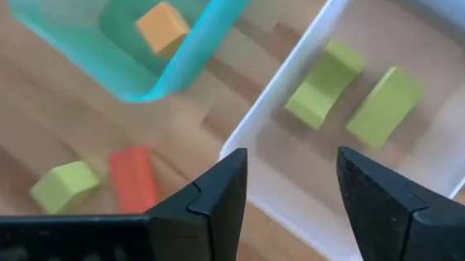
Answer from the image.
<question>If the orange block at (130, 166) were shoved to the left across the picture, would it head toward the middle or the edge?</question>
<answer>the edge</answer>
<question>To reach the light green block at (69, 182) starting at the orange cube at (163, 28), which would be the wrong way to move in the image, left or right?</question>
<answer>right</answer>
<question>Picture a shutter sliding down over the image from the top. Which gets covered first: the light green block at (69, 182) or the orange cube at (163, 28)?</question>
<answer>the orange cube</answer>
